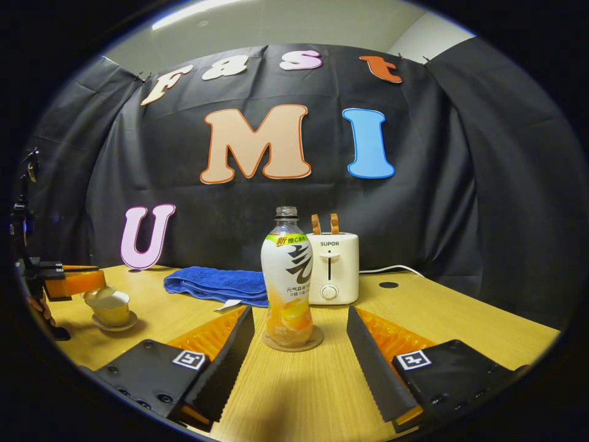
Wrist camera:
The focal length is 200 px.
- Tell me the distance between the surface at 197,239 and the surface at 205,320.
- 47.8 cm
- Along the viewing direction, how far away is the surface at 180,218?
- 72.3 cm
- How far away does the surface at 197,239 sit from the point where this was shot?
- 72.6 cm
